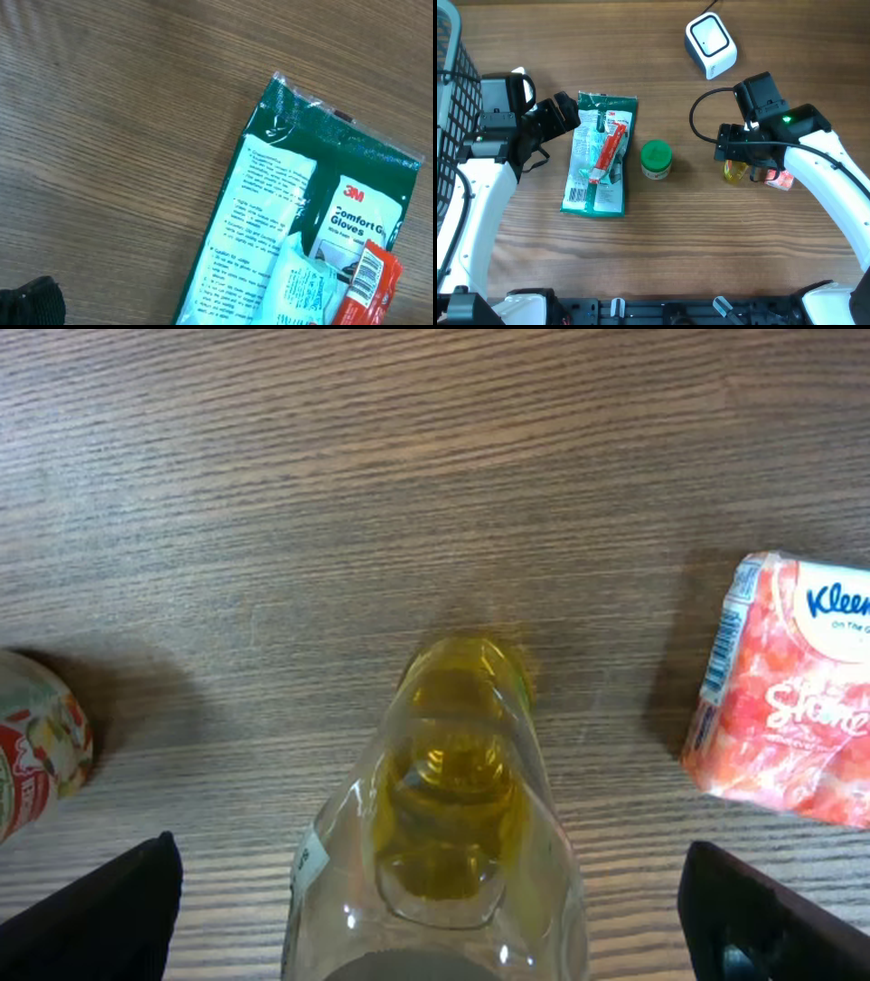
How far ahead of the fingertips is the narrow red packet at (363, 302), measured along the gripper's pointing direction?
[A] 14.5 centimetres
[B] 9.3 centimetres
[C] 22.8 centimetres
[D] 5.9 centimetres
B
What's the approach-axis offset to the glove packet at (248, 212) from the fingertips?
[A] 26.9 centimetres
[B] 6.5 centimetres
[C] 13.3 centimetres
C
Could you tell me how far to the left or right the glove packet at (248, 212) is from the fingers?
left 0.9 centimetres
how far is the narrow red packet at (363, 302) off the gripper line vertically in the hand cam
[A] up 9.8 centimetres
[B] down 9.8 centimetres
B
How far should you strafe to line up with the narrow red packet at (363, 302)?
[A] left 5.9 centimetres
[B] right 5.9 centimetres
B
